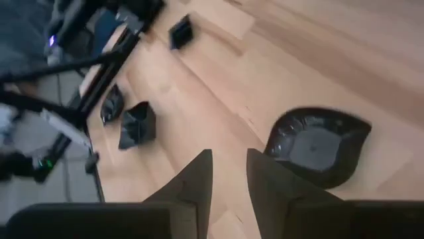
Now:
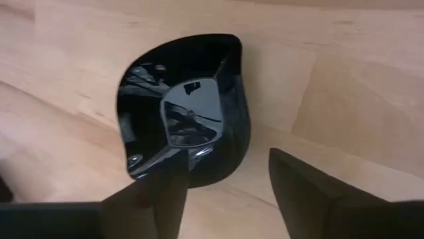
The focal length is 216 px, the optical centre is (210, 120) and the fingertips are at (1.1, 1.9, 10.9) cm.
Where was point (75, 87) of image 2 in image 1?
[243, 100]
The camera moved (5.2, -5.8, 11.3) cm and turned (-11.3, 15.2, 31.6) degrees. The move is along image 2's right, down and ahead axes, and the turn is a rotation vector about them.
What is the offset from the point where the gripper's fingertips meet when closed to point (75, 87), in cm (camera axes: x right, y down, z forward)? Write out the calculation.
In image 1: (243, 100)
Lens distortion: small
Corrected for the turn = (243, 100) rotated by (11.3, -15.2, -31.6) degrees = (160, 58)
Parallax in x = 160 − 75 = 85 px
Pixels from centre = 160 − 210 = -50 px
Depth = (focal length × move right − pixels from centre × move ahead) ÷ parallax = (216 × 5.2 − (-50) × 11.3) ÷ 85 = (1123.2 − (-565)) ÷ 85 = 1688.2 ÷ 85 = 19.9 cm
Right of the camera = (x − centre x) × depth ÷ focal length = (75 − 210) × 19.9 ÷ 216 = -12.4 cm
Down from the camera = (y − centre y) × depth ÷ focal length = (87 − 120) × 19.9 ÷ 216 = -3.0 cm
Offset = (right, down, depth) − fingertips = (-12.4, -3.0, 19.9) − (1.1, 1.9, 10.9) = (-13.5, -4.9, 9.0) cm
Would the fingertips close on that exact spot? no
